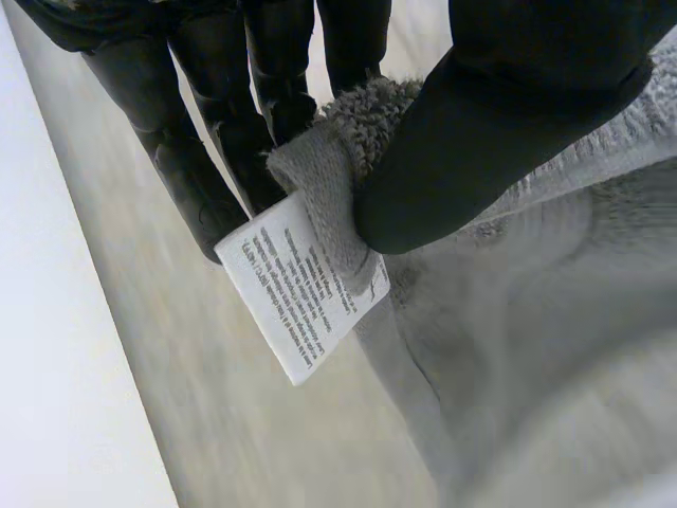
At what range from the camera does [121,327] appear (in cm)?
59.6

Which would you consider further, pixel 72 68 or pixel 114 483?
pixel 72 68

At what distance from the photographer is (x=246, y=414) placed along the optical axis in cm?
57.3

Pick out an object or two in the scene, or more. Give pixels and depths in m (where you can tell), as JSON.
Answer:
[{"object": "white label", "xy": [302, 297]}, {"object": "towel", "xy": [529, 361], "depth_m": 0.569}]

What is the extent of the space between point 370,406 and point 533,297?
273 millimetres

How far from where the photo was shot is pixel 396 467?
0.56 m

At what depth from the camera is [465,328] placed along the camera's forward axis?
578 mm

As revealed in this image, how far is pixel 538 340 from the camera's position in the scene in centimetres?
57.3

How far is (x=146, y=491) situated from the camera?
20.21 inches

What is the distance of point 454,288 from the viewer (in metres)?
0.59

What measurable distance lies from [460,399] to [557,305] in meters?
0.19

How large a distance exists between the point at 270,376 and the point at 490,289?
0.33 metres

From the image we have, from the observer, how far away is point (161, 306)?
0.60m

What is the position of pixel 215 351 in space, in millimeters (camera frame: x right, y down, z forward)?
(-176, 133, 586)

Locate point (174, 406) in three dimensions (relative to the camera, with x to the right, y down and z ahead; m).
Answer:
(-0.231, 0.209, 0.577)

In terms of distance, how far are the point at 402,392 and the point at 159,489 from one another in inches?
13.39
